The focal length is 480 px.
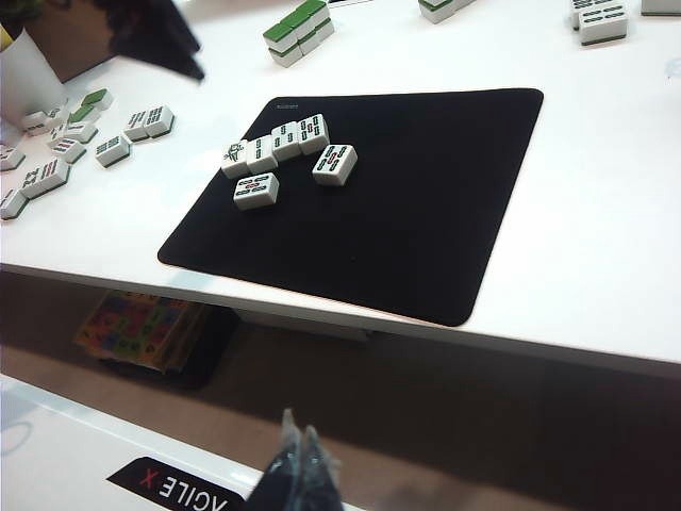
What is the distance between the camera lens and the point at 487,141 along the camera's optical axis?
483 mm

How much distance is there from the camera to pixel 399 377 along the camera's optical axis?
1203 millimetres

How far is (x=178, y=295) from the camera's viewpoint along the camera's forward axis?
0.528 metres

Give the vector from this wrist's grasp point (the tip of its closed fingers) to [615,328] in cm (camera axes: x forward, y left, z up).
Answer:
(23.5, -19.2, -1.3)

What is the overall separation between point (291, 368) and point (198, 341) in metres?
0.278

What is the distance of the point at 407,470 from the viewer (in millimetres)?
1066

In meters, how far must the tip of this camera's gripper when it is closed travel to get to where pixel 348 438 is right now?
1.133

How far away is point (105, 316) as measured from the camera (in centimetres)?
143.8

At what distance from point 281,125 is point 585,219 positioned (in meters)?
0.403

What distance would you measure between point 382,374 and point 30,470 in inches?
34.62

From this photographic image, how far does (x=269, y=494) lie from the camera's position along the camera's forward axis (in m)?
0.081

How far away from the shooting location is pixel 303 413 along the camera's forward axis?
4.040 feet

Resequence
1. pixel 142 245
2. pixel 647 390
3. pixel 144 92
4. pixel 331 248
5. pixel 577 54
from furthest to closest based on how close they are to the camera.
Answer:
1. pixel 647 390
2. pixel 144 92
3. pixel 142 245
4. pixel 577 54
5. pixel 331 248

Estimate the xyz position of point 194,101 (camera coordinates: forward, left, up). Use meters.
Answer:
(0.774, 0.243, 0.243)

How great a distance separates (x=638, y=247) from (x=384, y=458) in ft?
2.892

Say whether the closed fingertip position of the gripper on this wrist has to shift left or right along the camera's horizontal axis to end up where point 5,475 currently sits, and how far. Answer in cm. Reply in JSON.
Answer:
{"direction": "left", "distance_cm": 30.5}

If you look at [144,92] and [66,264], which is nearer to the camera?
[66,264]

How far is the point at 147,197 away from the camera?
647 mm

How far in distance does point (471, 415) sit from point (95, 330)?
107.5 cm

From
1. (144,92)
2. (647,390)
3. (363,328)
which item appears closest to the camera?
(363,328)

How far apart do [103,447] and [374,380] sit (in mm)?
859

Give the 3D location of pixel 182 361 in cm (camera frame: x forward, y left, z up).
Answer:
(133.2, 45.1, -29.5)

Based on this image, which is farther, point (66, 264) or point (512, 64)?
point (66, 264)

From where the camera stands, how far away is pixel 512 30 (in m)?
0.586

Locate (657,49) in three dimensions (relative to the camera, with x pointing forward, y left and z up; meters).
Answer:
(0.478, -0.306, 0.202)

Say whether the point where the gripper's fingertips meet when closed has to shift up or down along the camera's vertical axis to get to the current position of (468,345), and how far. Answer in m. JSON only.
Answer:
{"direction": "down", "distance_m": 0.034}

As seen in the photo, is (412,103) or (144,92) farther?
(144,92)
